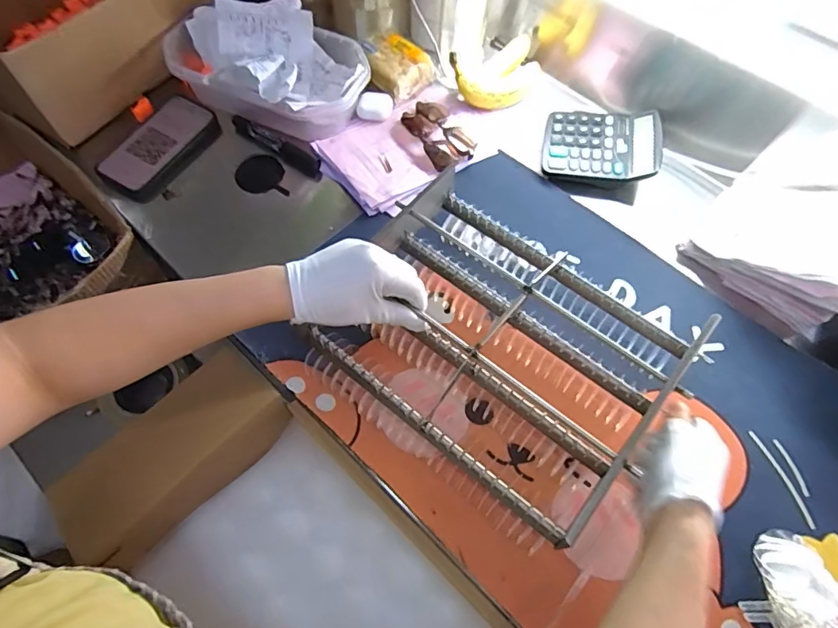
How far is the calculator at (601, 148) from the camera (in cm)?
64.7
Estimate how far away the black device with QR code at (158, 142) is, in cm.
65.2
